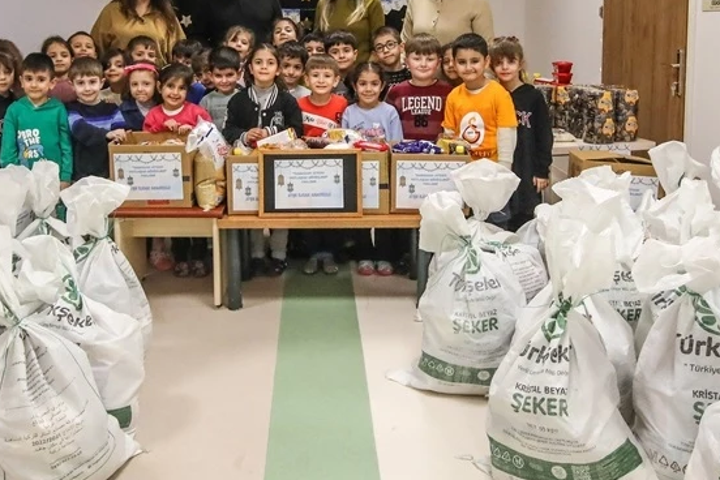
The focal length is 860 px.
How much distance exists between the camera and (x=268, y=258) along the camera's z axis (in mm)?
3908

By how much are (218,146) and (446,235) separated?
3.55 ft

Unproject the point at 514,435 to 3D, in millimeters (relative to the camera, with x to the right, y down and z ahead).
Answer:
(349, 442, 2089)

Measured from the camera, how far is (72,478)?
1.98 metres

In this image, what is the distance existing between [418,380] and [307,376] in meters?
0.35

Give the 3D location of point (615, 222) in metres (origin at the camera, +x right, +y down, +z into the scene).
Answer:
(0.63, -0.05, 2.22)

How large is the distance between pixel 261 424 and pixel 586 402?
92 centimetres

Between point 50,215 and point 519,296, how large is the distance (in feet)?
4.96

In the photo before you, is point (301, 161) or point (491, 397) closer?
point (491, 397)

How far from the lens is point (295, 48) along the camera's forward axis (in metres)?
3.73

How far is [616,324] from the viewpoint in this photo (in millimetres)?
2267

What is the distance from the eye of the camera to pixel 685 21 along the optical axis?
4091mm

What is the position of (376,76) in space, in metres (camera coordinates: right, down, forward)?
(0.07, -0.70, 3.61)

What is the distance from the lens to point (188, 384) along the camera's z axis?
8.93 ft

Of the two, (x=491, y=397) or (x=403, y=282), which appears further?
(x=403, y=282)

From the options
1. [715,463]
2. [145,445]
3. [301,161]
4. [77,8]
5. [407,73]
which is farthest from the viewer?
[77,8]

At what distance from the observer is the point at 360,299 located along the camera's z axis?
3515 millimetres

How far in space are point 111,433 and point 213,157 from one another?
1.41 metres

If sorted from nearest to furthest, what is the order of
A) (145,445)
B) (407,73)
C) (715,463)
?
(715,463), (145,445), (407,73)

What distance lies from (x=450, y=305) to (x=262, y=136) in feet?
4.02

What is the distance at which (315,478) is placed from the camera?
7.28 feet

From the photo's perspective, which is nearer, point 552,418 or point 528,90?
point 552,418

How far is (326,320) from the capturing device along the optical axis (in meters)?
3.29
